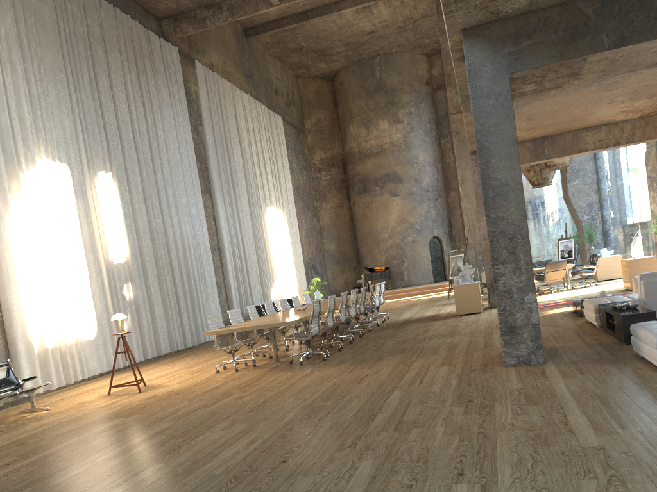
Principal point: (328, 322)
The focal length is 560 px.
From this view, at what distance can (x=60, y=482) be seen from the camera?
15.3 feet

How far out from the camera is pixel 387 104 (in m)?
27.2

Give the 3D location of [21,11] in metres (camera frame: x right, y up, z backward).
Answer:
(-5.87, 5.96, -10.78)

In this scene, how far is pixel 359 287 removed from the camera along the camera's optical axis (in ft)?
90.3

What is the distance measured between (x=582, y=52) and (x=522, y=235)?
1995 mm

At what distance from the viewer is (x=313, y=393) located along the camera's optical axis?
22.2ft

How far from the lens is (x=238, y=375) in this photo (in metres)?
9.17

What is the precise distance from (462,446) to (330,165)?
26689 mm

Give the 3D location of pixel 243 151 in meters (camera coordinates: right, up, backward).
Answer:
(-3.04, 6.10, -20.14)

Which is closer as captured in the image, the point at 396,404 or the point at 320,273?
the point at 396,404

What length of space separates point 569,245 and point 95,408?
1931cm

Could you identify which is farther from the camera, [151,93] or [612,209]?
[612,209]

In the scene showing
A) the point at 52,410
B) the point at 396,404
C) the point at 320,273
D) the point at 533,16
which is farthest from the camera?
the point at 320,273

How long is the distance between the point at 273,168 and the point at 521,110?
46.2 feet

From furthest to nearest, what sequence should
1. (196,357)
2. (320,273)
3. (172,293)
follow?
(320,273)
(172,293)
(196,357)

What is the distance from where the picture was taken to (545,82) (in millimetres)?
6760

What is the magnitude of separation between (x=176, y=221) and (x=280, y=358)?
680cm

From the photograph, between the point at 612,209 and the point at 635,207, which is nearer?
the point at 635,207

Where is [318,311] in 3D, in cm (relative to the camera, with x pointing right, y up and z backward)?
(-17, 18, -953)

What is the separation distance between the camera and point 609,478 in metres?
3.13

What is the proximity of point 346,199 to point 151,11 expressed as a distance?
15.5 metres

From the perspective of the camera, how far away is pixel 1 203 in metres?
9.83

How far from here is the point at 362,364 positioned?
8392mm
